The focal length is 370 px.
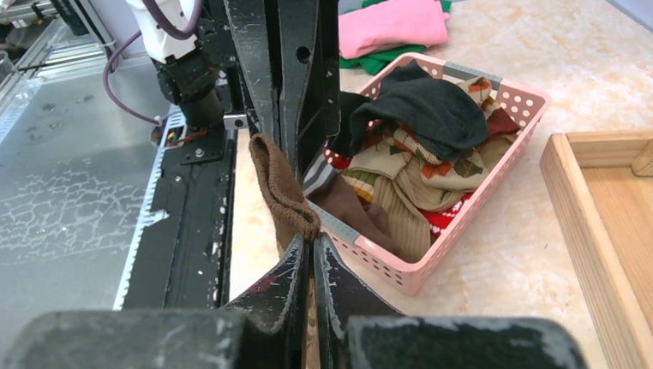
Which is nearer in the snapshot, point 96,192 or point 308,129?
point 308,129

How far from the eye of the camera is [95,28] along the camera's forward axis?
789 mm

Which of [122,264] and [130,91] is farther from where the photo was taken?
[130,91]

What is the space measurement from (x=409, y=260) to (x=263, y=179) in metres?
0.275

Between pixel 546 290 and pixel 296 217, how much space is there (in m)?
0.347

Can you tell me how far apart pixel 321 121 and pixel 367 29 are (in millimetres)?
459

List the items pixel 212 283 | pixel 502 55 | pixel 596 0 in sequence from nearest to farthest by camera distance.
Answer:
pixel 212 283 → pixel 502 55 → pixel 596 0

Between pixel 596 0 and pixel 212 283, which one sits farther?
pixel 596 0

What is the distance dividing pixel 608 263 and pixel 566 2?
1.985 feet

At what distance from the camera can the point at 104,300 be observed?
0.443 meters

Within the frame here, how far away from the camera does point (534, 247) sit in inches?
16.00

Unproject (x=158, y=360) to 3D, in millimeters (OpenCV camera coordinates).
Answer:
(-14, 15, 30)

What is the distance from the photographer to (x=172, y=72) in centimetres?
51.0

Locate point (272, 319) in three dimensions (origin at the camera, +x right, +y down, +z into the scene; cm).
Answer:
(-1.0, 2.6, 6.9)

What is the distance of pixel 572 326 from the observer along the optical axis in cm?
35.0

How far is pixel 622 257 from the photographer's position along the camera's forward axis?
1.244 ft

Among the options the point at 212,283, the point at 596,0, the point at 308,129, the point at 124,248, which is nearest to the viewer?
the point at 308,129

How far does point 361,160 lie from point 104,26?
695 mm

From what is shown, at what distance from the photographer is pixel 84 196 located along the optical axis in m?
0.564

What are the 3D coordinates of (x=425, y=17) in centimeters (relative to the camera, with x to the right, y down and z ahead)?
(17.3, -29.1, 65.0)

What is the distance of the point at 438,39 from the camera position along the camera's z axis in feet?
2.150

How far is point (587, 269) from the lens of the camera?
1.173ft

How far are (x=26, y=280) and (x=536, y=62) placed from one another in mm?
822
